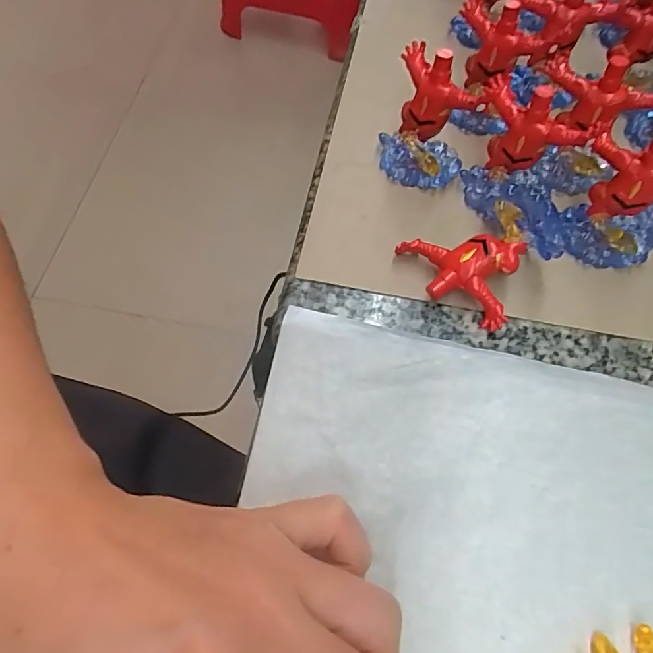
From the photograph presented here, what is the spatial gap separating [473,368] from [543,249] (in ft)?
0.18

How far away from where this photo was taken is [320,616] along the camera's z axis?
12.8 centimetres

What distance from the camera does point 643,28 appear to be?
220 mm

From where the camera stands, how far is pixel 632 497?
0.17 metres

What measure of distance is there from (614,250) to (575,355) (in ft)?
0.16

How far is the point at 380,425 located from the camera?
18.0cm

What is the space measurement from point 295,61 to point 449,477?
1482 mm

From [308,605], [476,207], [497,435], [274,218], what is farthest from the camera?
[274,218]

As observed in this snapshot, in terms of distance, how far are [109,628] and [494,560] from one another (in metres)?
0.11

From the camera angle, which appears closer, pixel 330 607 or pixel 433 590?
pixel 330 607

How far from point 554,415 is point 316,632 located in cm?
10.9

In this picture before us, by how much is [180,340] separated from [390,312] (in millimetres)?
875

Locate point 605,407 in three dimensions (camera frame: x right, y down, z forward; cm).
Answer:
(9.9, 2.9, 18.0)

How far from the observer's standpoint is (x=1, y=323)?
19.3 centimetres

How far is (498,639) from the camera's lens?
15.3 centimetres

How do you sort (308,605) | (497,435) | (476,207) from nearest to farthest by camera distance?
(308,605)
(497,435)
(476,207)

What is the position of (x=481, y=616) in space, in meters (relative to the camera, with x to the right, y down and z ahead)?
(0.048, 0.089, 0.155)

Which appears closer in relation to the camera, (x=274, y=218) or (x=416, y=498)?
(x=416, y=498)

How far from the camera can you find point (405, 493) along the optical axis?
0.558 feet

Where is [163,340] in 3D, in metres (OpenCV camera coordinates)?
(-0.327, 0.029, 1.016)

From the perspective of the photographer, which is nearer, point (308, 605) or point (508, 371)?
point (308, 605)

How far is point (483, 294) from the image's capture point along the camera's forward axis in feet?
0.62

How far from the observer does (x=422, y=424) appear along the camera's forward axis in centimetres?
18.0
